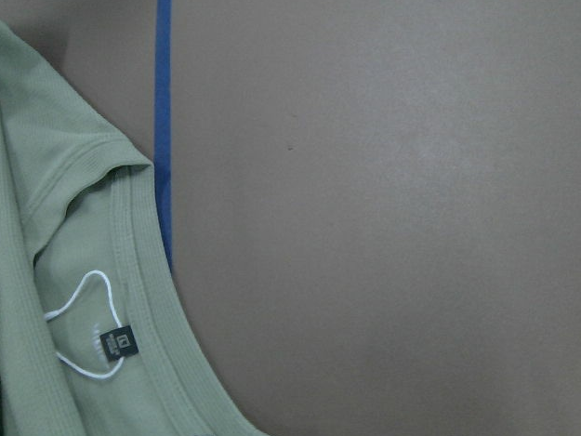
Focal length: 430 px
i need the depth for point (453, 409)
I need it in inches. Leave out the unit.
7.4
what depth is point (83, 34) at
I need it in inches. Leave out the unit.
11.4
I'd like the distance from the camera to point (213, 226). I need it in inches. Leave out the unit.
9.1
